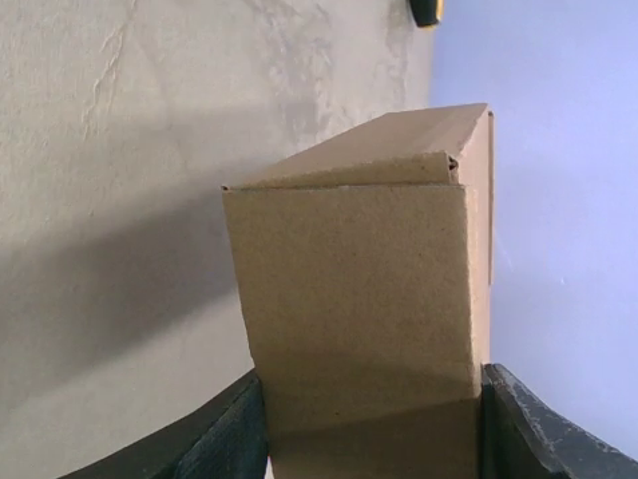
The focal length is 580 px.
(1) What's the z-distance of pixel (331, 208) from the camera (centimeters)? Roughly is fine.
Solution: 11
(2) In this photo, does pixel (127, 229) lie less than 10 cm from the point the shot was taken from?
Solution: no
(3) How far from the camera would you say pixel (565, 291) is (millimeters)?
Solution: 655
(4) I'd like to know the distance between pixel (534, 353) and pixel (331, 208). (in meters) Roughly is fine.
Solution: 0.64
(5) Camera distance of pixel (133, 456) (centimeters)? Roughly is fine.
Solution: 9
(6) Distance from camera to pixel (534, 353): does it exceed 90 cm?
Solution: no
